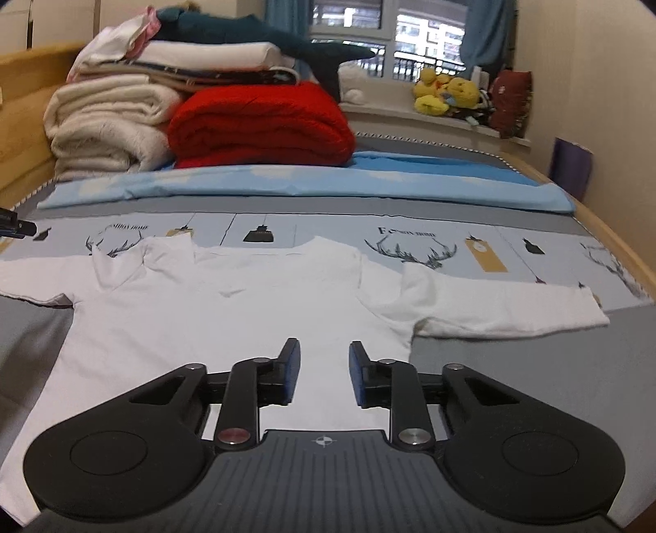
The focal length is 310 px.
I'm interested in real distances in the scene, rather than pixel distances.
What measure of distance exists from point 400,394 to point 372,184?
76.3 cm

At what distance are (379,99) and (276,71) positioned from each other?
70.3cm

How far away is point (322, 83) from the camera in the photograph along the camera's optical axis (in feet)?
3.06

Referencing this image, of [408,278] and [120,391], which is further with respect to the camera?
[408,278]

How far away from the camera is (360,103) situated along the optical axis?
4.137ft

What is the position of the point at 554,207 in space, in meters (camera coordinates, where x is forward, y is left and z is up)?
(0.788, -0.755, 0.219)

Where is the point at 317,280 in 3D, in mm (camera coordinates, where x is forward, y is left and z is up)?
(479, 12, -10)

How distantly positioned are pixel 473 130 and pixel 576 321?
47.46 inches

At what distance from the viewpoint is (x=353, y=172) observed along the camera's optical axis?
0.83m

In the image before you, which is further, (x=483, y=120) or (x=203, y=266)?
(x=483, y=120)

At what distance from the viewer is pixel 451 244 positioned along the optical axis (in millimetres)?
588

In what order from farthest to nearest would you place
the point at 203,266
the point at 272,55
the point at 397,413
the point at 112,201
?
the point at 272,55 → the point at 112,201 → the point at 203,266 → the point at 397,413

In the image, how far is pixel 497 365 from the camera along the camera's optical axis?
1.144 feet

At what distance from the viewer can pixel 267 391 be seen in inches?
3.58

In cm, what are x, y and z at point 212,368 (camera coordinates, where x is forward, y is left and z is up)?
(32.7, 13.1, -11.0)

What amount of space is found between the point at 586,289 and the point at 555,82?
127.8 cm

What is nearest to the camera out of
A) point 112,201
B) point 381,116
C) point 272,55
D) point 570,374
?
point 570,374

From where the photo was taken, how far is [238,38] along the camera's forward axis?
2.607 ft

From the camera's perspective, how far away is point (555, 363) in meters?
0.34

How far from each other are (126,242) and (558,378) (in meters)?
0.81

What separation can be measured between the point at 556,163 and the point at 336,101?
1058 millimetres

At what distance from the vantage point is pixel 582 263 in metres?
0.57
